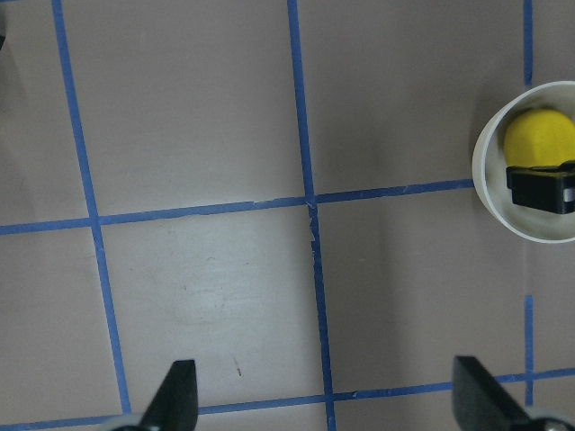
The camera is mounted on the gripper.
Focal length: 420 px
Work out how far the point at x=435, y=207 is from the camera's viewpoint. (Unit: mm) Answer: ~463 millimetres
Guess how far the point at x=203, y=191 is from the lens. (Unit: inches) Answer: ~17.9 inches
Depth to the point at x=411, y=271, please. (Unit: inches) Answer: ~18.7 inches
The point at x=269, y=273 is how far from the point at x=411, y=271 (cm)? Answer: ~16.2 centimetres
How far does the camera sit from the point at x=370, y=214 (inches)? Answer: ~18.2 inches
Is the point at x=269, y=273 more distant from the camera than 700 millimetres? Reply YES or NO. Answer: NO
